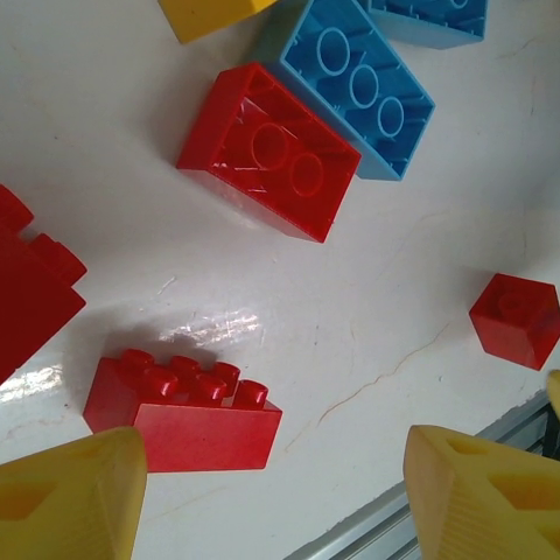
Which direction, right or left, takes the gripper closer to the small red lego at pixel x=202, y=420?

Left.

Which direction, right or left, gets the blue lego at pixel x=324, y=47 over to the small red lego at pixel x=202, y=420?

Left.

would the gripper's fingertips end up short of the blue lego at pixel x=324, y=47 after going 8in forward?

No.

Assess: does a 1.6in forward motion of the gripper leave the fingertips short of the small red lego at pixel x=202, y=420?

No.

Determine whether the small red lego at pixel x=202, y=420 is down or up from the blue lego at pixel x=324, y=47 in the image.

Down.

